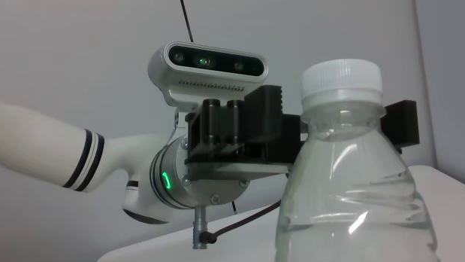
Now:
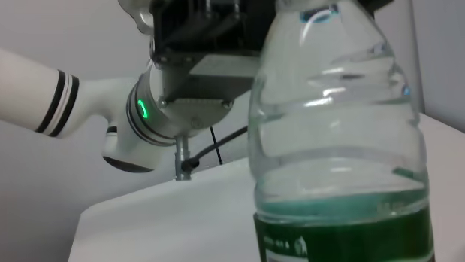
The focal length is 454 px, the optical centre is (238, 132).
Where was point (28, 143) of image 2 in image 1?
[50, 190]
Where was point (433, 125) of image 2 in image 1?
[445, 181]
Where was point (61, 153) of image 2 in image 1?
[81, 200]
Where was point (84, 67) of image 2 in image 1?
[108, 118]
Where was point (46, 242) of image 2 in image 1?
out of view
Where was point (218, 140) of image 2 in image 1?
hidden
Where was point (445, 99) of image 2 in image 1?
[458, 156]
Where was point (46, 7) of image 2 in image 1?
[76, 63]
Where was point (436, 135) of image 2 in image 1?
[449, 191]
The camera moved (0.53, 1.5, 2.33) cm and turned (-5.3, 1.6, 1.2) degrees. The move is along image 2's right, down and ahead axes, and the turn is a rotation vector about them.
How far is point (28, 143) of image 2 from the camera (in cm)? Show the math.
In image 1: (50, 190)
Lens distortion: small
Without the rotation = (50, 190) rotated by (5.3, -1.6, -1.2) degrees = (37, 152)
Parallax in x = 37 - 28 = 9 px, too small to triangulate
Estimated depth ~ 72.4 cm
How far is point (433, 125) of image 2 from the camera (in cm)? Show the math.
In image 1: (445, 181)
Lens distortion: small
Without the rotation = (445, 181) rotated by (5.3, -1.6, -1.2) degrees = (429, 134)
Parallax in y = 134 - 125 = 9 px, too small to triangulate
Estimated depth ~ 74.1 cm
